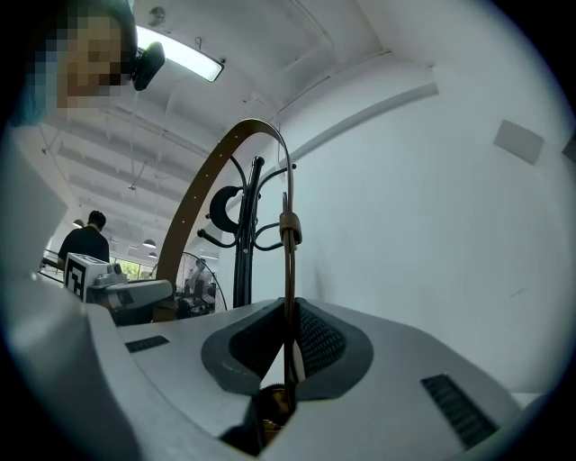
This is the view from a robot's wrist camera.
If I'm looking through this camera, how far away is pixel (384, 313) in cm?
=> Roughly 37.8 centimetres
Need depth of pixel (175, 202) from the camera. Give it in cm.
=> Roughly 344.4 centimetres
Compute the depth of pixel (323, 299) in camera coordinates. Give it in cm.
=> Roughly 55.3 centimetres
Please tell me the depth of pixel (357, 146) as seen from the camera. Give it in cm.
=> Roughly 65.5 centimetres
pixel (311, 282) or pixel (398, 283) nearer to camera
=> Pixel (398, 283)
